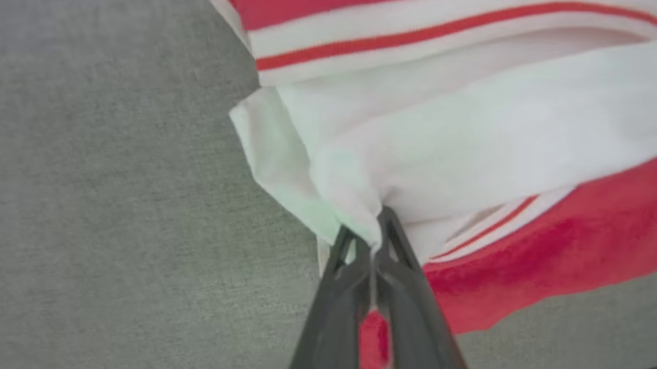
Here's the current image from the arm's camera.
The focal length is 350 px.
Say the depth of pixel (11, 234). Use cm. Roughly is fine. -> 17
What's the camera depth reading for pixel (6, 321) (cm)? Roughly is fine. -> 18
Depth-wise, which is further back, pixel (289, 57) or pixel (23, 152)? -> pixel (23, 152)
